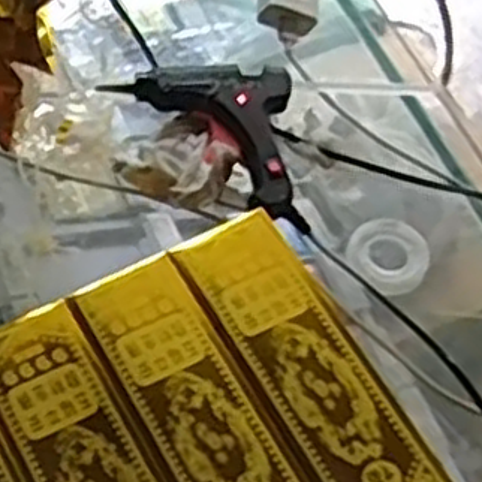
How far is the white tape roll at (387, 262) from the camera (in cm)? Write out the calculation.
Edge pixels: (357, 227), (421, 284)
Actual size: about 5.4 cm
Size in pixels = sqrt((421 - 357)^2 + (284 - 227)^2) = 86 px
Focal length: about 980 px
Distance from the camera = focal length * actual size / size in pixels = 980 * 5.4 / 86 = 61.5 cm
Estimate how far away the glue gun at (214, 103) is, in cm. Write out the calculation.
Edge pixels: (116, 84), (310, 233)
Actual size: about 15.7 cm
Size in pixels = sqrt((310 - 116)^2 + (233 - 84)^2) = 245 px
Distance from the camera = focal length * actual size / size in pixels = 980 * 15.7 / 245 = 62.8 cm
